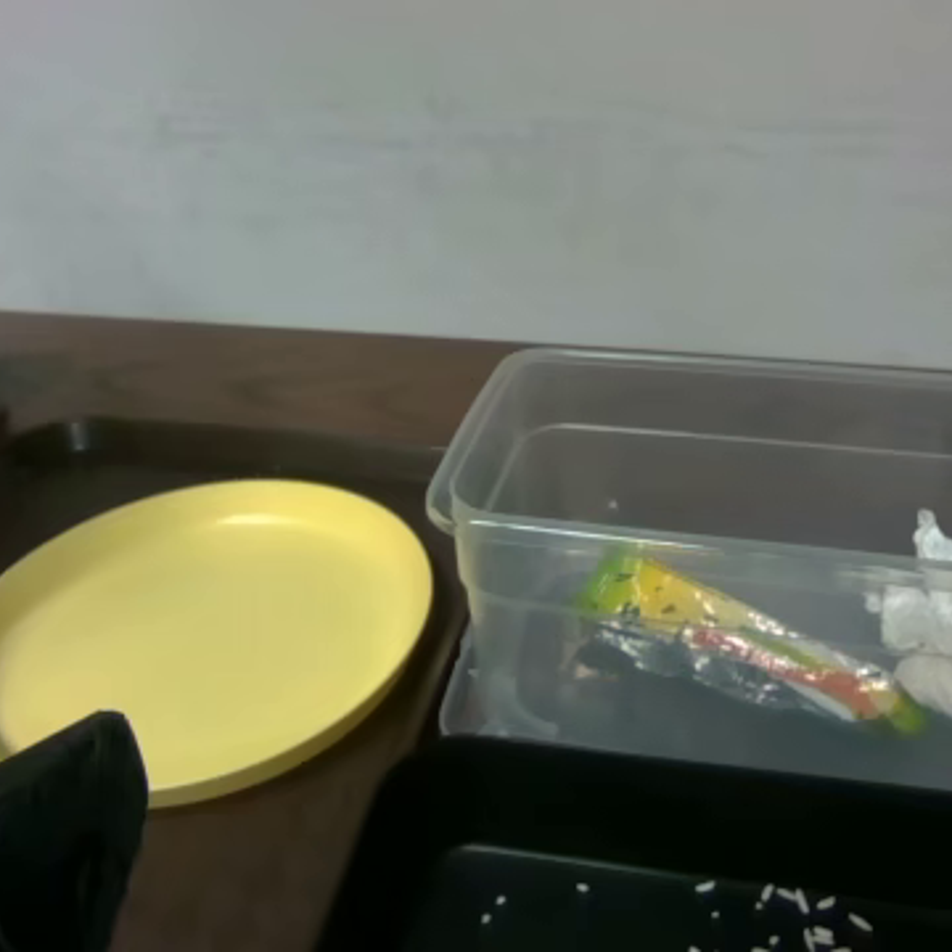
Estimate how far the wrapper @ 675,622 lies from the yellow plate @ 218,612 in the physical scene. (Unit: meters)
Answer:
roughly 0.202 m
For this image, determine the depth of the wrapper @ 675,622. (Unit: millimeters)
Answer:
roughly 277 mm
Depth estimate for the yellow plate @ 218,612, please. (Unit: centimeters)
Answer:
roughly 36.5 cm
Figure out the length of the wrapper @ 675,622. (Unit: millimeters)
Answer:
roughly 104 mm
